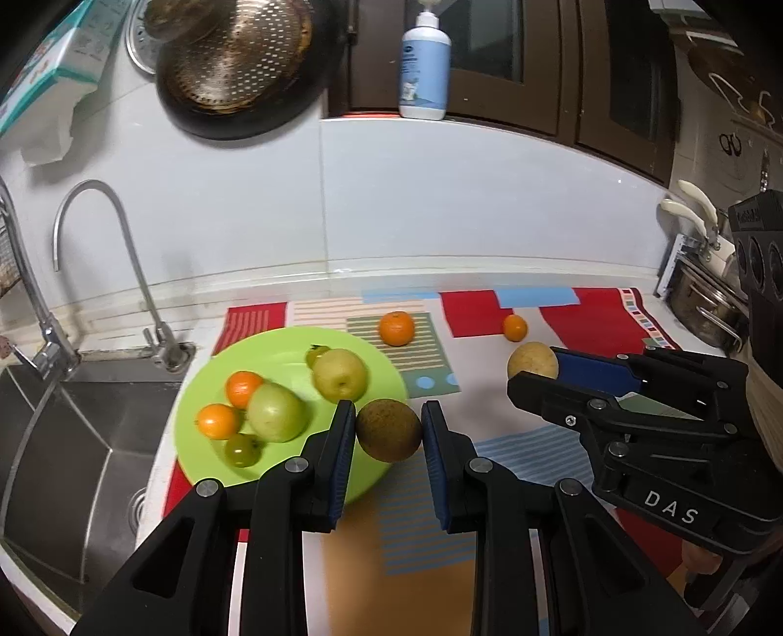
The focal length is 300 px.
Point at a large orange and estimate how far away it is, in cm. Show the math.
Position in the image: (395, 328)
Opposite edges: (378, 328), (414, 328)
Apparent size = 414 - 378 = 36 px
Actual size ~ 4.1 cm
Depth = focal length * actual size / apparent size = 300 * 4.1 / 36 = 34.2 cm
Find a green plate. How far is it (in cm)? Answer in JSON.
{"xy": [273, 354], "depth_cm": 31.1}
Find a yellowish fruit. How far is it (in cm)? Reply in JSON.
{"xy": [537, 358], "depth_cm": 13.6}
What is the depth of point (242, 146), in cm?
27.4
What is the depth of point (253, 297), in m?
0.384
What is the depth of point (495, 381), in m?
0.302
